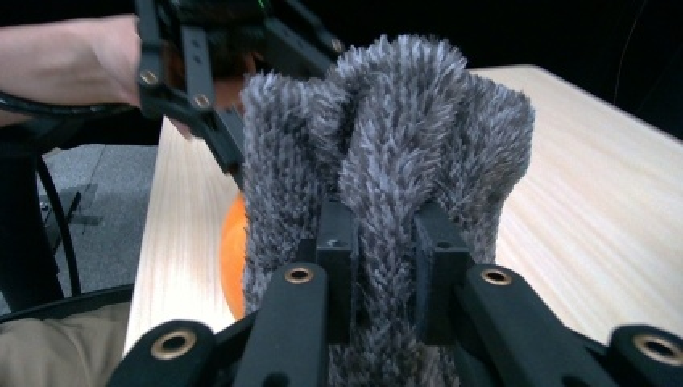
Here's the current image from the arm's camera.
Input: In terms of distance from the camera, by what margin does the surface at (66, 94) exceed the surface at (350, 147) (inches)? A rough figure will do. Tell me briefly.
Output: Close to 7 inches.
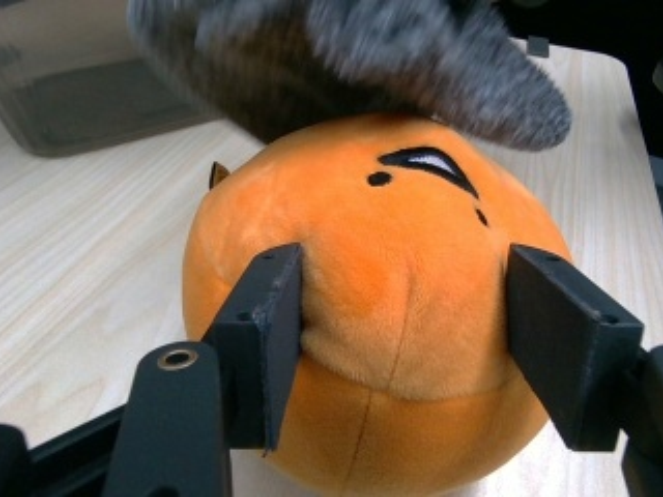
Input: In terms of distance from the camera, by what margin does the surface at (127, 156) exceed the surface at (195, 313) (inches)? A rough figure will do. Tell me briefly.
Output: Close to 7 inches.
